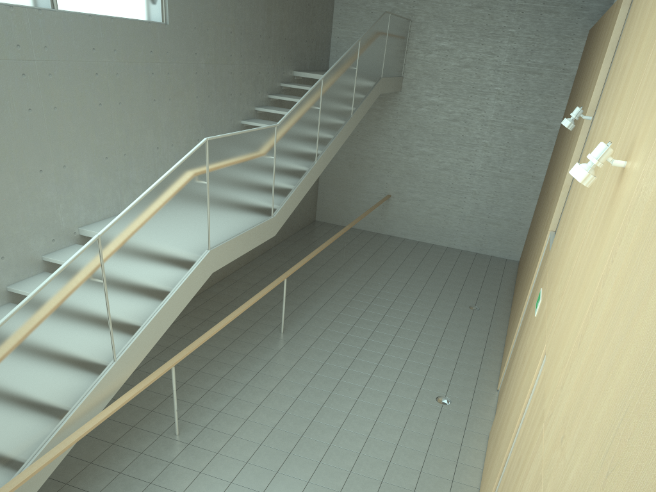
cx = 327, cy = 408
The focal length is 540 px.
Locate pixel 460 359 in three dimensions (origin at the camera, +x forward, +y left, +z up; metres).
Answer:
(7.60, -1.86, 0.69)

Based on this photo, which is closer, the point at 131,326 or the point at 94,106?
the point at 131,326

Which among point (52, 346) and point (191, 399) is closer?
point (52, 346)

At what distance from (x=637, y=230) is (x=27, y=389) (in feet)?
11.8

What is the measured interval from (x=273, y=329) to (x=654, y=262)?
21.4 feet

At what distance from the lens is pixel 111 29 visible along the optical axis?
5481 millimetres

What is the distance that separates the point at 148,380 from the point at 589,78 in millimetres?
5947

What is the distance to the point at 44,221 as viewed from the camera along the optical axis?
17.5 feet

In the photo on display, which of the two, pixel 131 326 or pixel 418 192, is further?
pixel 418 192

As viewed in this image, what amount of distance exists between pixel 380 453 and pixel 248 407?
158cm

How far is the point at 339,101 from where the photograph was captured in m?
7.79

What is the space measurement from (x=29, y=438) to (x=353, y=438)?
3.12m

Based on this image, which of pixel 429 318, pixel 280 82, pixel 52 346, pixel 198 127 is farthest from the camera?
pixel 280 82

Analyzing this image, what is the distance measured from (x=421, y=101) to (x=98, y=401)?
9.57m

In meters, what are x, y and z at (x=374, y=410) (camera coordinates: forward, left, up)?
(6.32, -0.54, -0.02)

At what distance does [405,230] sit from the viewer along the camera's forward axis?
480 inches

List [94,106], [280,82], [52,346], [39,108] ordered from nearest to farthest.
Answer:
[52,346] → [39,108] → [94,106] → [280,82]

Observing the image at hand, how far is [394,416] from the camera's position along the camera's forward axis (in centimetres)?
626

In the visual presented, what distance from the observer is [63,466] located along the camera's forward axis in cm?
502

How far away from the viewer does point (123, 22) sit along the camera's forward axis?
5610 mm

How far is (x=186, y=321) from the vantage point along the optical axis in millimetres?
7712

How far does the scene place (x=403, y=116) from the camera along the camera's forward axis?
36.3 ft

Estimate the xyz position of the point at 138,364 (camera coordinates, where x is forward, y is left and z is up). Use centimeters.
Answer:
(475, 166, 39)
